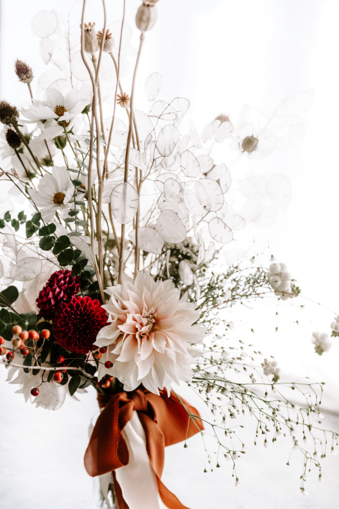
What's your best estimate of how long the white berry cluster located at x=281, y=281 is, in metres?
approximately 0.05 metres
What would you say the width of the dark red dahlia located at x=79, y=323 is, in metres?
approximately 0.06 metres
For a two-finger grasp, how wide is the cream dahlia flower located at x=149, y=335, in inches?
approximately 5 inches
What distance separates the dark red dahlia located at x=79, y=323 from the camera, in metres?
approximately 0.64 metres
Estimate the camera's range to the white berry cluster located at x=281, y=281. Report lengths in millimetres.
approximately 708 millimetres
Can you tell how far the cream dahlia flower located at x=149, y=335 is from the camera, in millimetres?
approximately 650 millimetres
